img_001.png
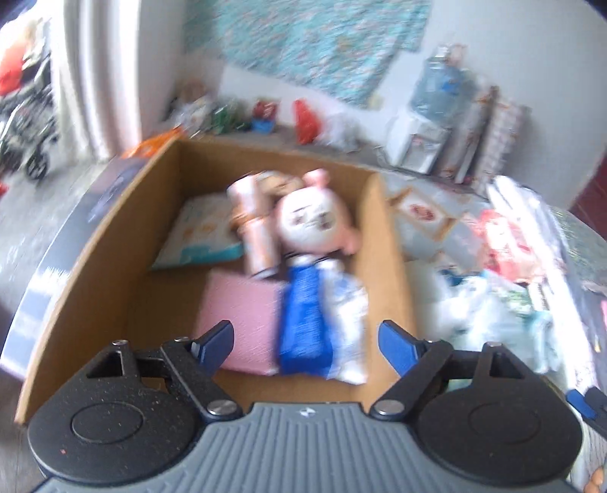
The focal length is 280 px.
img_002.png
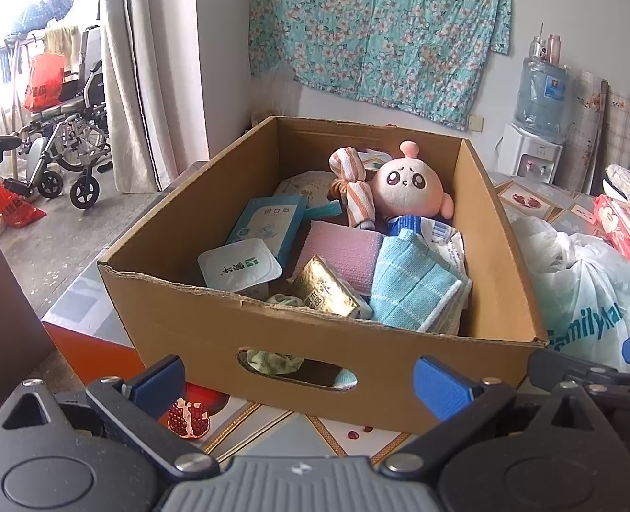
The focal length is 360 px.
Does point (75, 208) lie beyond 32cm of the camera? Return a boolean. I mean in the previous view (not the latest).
True
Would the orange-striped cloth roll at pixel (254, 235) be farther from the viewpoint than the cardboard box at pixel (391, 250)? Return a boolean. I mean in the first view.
True
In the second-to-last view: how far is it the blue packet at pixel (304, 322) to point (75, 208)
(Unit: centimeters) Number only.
49.7
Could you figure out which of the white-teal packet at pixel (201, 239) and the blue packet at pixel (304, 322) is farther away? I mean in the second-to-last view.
white-teal packet
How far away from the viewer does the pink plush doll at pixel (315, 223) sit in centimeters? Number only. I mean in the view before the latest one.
35.3
